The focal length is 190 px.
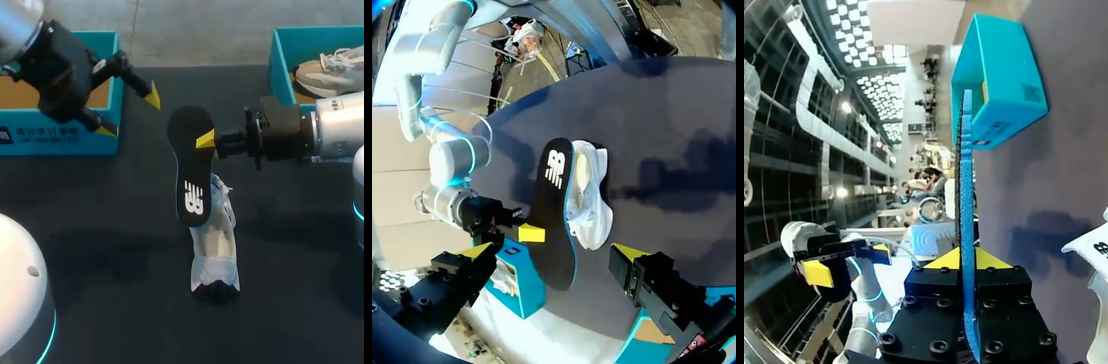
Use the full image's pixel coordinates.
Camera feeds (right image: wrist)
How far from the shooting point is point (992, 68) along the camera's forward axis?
0.310 meters

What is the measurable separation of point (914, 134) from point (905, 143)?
0.580m

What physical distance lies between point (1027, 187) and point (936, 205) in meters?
2.981

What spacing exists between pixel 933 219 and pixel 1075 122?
10.825ft

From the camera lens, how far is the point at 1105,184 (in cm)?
18.3

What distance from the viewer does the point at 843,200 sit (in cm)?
770.3

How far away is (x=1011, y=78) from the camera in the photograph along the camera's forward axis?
31.0cm

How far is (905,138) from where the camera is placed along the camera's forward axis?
8.163 m

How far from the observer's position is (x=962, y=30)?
3721 millimetres

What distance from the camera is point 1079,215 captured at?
242 mm

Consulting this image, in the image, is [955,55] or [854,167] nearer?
[955,55]

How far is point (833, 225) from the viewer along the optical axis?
713.9 centimetres

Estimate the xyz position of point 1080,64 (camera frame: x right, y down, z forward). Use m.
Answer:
(0.250, -0.209, 0.193)

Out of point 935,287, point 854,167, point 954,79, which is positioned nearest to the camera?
point 935,287

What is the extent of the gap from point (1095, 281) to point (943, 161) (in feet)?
9.189

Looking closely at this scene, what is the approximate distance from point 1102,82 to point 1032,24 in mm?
287

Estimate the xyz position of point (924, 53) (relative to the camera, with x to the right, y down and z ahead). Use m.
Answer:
(-0.362, -5.409, 6.694)

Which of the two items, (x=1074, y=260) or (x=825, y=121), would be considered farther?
(x=825, y=121)

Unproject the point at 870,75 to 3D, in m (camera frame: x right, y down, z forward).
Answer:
(-2.796, -4.692, 7.360)

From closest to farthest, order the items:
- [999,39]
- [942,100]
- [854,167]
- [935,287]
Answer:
[935,287]
[999,39]
[942,100]
[854,167]

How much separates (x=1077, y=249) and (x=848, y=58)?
8966 millimetres

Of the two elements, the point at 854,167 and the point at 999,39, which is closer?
the point at 999,39

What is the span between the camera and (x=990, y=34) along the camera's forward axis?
0.322 m
